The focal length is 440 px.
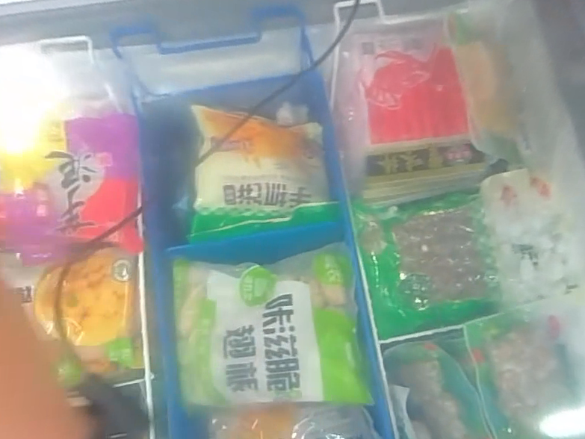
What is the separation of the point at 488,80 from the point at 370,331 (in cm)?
36.3

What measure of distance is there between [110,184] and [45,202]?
0.08 m

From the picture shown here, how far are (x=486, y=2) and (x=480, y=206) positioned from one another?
27.2cm

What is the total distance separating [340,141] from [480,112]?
0.20m

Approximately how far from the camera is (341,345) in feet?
1.84

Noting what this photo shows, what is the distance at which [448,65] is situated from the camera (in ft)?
1.92

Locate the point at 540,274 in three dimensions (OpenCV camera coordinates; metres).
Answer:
(0.336, 0.075, 0.560)

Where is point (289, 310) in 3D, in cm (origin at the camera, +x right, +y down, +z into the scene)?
(-0.2, 11.9, 55.0)

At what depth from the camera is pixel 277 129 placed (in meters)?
0.74

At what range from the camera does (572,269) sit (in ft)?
1.79

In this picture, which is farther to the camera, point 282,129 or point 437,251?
point 282,129

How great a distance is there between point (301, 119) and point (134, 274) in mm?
365

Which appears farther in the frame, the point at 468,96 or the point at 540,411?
the point at 468,96

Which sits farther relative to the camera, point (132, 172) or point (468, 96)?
point (132, 172)

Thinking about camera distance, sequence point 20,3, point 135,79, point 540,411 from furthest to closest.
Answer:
point 135,79, point 20,3, point 540,411

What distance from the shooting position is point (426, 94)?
590 mm

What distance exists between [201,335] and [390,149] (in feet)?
1.15

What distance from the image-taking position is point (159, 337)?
23.45 inches

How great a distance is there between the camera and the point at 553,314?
0.55 meters

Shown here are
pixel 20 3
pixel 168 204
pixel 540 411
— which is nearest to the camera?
pixel 540 411

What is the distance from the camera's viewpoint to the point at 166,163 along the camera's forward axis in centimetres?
75.1

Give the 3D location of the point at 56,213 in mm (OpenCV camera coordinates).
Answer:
(-308, -3, 610)

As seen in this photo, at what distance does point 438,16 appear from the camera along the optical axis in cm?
58.5
